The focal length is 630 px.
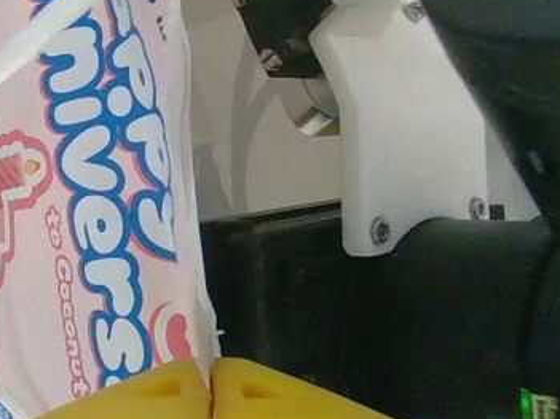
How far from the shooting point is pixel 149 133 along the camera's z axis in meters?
0.105

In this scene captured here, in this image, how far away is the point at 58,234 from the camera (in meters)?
0.130

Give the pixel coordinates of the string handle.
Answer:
(23, 45)

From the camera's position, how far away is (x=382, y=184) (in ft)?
0.470

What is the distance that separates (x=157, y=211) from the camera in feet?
0.352

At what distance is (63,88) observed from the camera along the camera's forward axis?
0.390 ft

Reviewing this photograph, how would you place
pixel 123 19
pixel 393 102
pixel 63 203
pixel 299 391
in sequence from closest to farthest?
pixel 299 391 < pixel 123 19 < pixel 63 203 < pixel 393 102

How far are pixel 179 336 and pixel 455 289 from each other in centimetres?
5.5

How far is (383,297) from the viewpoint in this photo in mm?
140

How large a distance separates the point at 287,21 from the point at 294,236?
5.4cm

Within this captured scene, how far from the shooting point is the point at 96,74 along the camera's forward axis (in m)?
0.112

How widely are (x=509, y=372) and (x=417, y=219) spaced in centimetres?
4.3

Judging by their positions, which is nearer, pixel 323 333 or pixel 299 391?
pixel 299 391

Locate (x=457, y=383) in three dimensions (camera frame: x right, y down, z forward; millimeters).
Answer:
(32, 32, 124)

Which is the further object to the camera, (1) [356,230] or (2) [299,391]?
(1) [356,230]

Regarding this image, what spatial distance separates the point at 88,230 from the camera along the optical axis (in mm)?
122

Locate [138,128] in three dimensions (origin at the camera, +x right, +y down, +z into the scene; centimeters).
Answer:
(-2.5, -1.4, 10.7)

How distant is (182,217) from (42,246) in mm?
51
